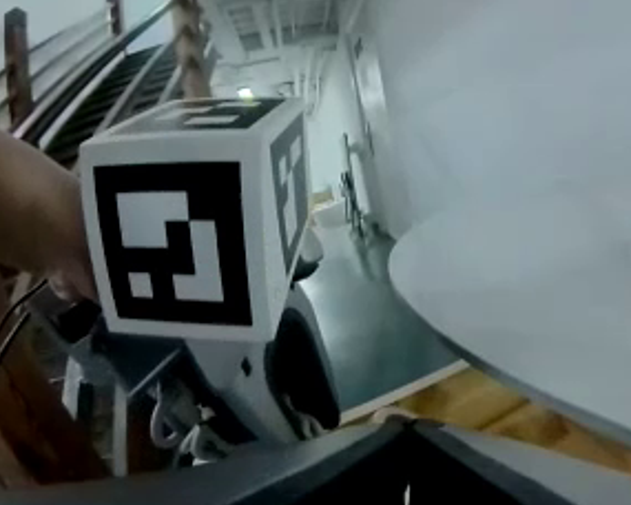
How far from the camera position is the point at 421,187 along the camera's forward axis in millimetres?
2241

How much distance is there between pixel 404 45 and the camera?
6.107ft

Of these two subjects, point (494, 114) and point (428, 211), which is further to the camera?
point (428, 211)

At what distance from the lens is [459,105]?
4.541 ft

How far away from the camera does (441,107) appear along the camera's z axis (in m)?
1.580

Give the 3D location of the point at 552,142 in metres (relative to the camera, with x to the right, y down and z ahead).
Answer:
(0.713, -0.350, 0.828)

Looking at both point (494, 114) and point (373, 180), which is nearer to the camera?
point (494, 114)

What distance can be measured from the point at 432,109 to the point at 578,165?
112.6cm

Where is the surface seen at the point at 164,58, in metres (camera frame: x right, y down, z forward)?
(-0.940, -1.115, 1.845)

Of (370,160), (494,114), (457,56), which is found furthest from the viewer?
(370,160)

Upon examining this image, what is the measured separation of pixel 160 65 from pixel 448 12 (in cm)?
152.2

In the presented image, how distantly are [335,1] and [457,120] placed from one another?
296.1 centimetres

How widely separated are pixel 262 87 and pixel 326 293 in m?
3.826

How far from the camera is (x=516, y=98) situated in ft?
3.114

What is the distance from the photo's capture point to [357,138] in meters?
4.023

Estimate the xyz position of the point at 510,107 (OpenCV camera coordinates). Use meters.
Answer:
(0.672, -0.534, 0.999)

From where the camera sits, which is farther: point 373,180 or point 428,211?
point 373,180

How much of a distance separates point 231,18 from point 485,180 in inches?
144.34

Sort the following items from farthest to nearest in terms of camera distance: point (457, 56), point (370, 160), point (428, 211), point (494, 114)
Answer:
1. point (370, 160)
2. point (428, 211)
3. point (457, 56)
4. point (494, 114)

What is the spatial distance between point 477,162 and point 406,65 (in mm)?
979

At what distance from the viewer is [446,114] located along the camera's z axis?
1551mm

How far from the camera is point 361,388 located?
1.678 meters

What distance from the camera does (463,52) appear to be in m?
1.204
